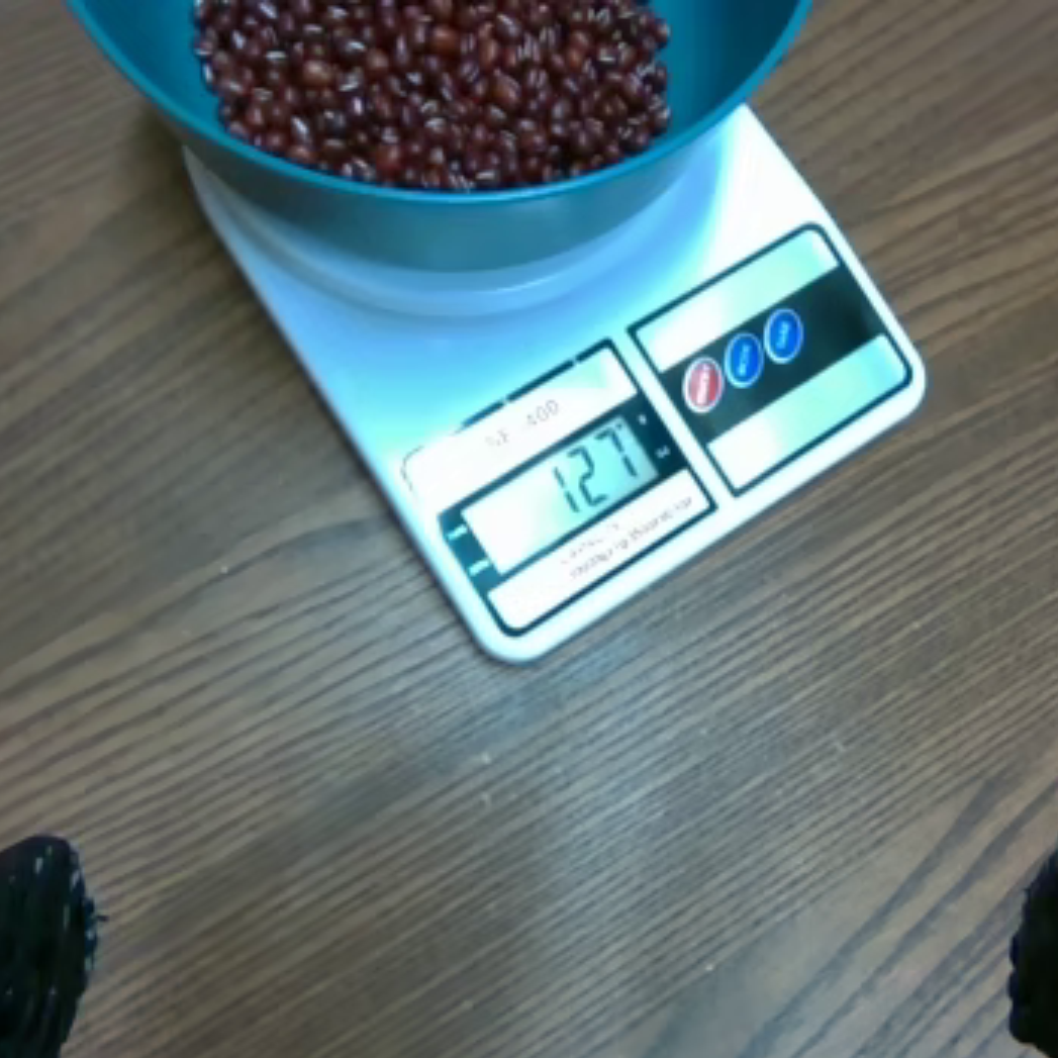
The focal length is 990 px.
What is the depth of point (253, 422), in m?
0.278
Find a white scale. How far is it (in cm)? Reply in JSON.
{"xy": [592, 398], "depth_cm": 26.8}
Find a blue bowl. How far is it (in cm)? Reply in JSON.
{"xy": [419, 228], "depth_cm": 20.3}
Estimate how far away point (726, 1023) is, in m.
0.254
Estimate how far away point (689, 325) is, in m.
0.275
